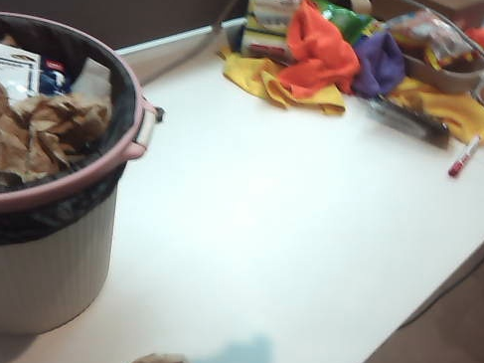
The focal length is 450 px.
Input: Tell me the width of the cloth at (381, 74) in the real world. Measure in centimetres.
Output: About 8.8 centimetres.
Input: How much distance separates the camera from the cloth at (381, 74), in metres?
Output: About 0.916 metres.
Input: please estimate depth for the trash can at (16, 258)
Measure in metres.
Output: About 0.372 metres.
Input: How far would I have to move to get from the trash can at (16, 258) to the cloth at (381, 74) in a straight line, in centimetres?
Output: About 81.1 centimetres.
